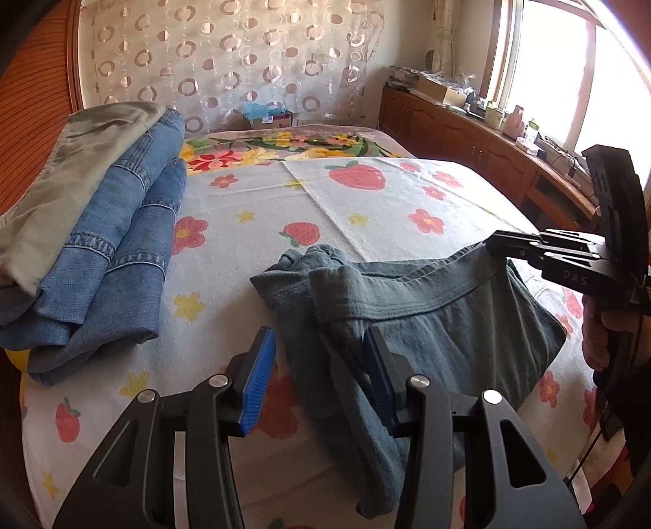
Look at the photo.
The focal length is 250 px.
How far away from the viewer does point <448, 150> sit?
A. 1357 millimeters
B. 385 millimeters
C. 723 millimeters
A
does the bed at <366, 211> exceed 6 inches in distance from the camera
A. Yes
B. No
A
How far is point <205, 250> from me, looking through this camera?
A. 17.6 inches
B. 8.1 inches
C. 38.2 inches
B
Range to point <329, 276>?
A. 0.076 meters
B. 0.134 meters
B
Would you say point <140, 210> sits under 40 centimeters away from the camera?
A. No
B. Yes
B
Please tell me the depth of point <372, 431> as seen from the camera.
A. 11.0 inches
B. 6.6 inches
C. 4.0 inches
C
